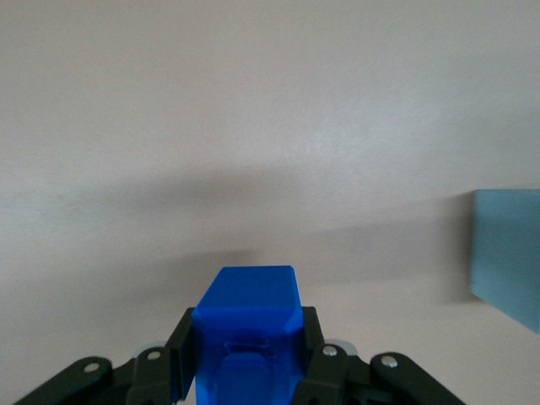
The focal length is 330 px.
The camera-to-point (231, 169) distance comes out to 0.280m.
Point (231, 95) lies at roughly 0.273m from the camera.
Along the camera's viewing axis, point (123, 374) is 0.102m out.
